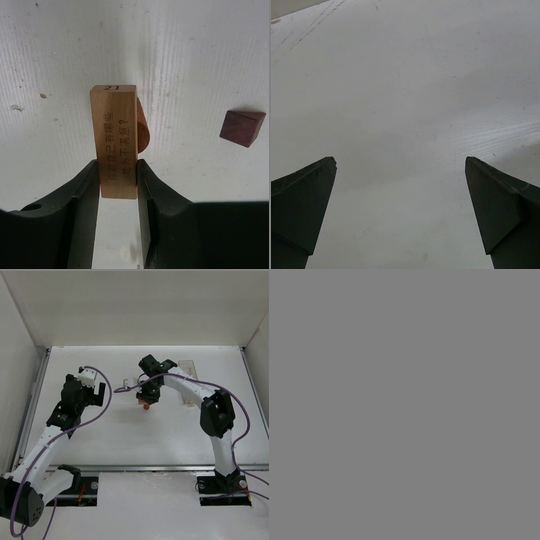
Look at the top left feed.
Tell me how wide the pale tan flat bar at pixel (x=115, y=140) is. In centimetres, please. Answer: About 2.5 cm.
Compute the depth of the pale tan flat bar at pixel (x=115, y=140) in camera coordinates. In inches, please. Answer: About 5.2 in.
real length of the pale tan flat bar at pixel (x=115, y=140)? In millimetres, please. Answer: About 74 mm.
